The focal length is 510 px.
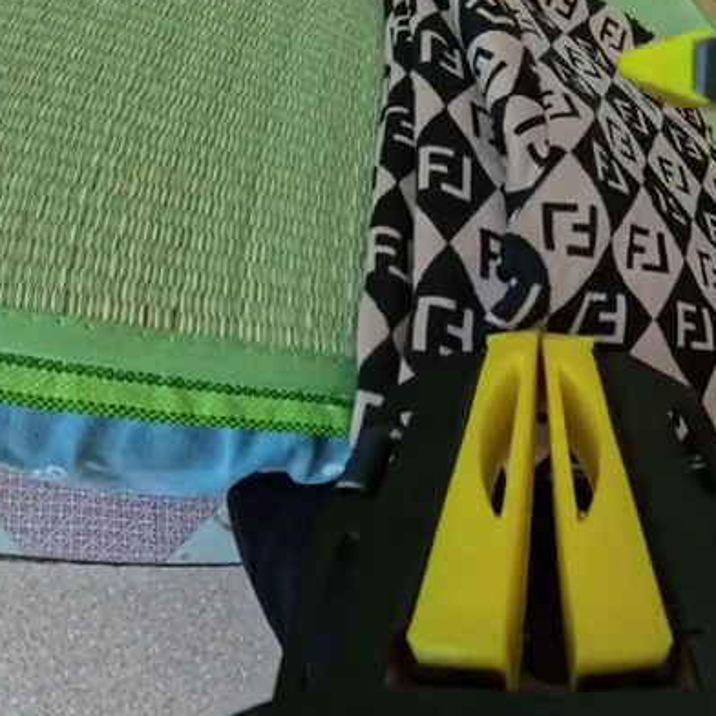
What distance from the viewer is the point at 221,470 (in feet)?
0.972

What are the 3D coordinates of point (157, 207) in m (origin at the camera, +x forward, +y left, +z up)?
(0.255, 0.105, 0.073)

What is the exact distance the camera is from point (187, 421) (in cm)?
24.5

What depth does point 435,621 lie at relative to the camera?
6.5 centimetres

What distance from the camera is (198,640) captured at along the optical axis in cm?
89.4

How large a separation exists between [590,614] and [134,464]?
28.3cm

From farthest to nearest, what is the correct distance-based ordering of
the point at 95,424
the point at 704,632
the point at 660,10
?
the point at 660,10, the point at 95,424, the point at 704,632

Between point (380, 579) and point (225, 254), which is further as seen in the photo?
point (225, 254)

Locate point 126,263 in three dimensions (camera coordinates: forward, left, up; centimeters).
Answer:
(24.3, 11.3, 4.3)

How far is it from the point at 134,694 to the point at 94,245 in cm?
94.1

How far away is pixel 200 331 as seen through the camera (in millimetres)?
251

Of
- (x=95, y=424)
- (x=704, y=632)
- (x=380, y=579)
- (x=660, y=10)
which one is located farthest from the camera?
(x=660, y=10)

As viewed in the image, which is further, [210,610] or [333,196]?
[210,610]

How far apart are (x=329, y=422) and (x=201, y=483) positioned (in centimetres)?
10.3

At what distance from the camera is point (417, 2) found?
1.028ft

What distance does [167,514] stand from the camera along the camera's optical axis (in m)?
0.919

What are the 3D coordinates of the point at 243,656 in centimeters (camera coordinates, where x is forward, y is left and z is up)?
(91.6, 25.6, -55.8)

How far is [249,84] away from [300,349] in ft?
0.541

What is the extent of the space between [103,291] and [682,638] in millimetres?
253

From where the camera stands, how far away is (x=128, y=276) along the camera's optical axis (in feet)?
0.794

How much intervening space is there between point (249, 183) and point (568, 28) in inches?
13.66

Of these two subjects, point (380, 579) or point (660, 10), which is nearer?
point (380, 579)

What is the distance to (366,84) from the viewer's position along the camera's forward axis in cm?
33.4
